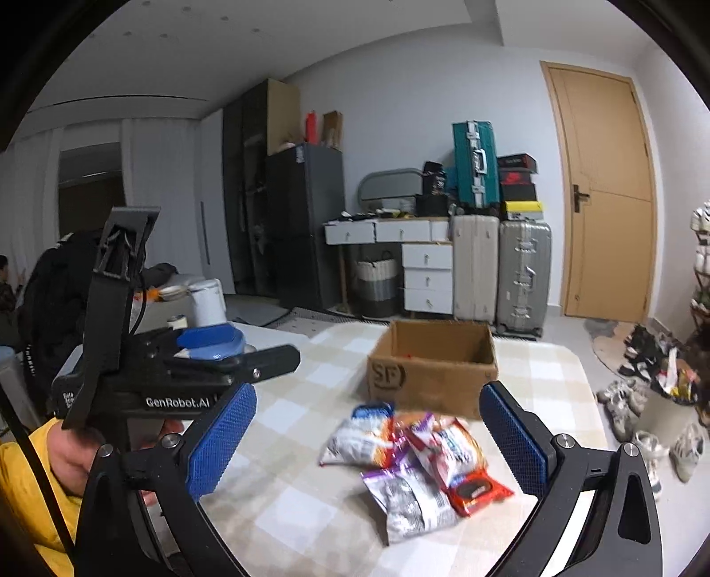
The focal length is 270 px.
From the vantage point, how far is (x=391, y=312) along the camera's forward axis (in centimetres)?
222.4

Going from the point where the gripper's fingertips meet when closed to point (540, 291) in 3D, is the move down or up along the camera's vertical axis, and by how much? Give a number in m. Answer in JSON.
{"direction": "up", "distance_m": 0.141}

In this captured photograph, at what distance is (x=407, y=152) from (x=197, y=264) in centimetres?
302.0

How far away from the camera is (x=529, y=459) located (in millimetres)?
64

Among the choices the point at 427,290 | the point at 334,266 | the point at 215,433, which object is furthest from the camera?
the point at 334,266

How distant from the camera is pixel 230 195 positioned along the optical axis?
268.0 centimetres

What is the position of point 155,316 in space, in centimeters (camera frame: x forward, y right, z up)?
(102.1, -102.5, -4.5)

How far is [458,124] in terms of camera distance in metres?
1.534

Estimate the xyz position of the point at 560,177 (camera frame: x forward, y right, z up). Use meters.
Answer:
(1.623, 1.580, 1.060)

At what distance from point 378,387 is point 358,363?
0.593 ft

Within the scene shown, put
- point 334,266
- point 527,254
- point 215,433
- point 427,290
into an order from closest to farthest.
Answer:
point 215,433
point 527,254
point 427,290
point 334,266

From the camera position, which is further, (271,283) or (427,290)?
(271,283)

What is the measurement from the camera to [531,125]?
157.6 cm

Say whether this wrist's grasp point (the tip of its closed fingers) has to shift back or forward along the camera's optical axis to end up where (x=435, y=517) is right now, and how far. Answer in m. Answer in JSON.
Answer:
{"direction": "forward", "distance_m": 0.092}

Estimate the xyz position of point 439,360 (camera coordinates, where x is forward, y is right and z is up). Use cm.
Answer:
(56.8, 15.7, -11.5)

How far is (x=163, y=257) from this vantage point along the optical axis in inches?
109.23

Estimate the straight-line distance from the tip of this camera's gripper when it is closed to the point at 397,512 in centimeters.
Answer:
21.1

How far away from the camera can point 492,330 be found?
1791mm

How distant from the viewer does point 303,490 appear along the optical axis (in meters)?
0.297

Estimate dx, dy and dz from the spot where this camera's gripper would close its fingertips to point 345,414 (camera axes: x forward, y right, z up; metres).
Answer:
(0.328, -0.040, -0.154)

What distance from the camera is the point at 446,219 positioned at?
176.9cm

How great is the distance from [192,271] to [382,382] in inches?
145.59

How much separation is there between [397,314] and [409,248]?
57.1cm

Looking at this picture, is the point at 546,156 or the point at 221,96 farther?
the point at 221,96

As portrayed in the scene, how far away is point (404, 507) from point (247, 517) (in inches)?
7.86

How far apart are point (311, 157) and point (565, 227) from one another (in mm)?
2220
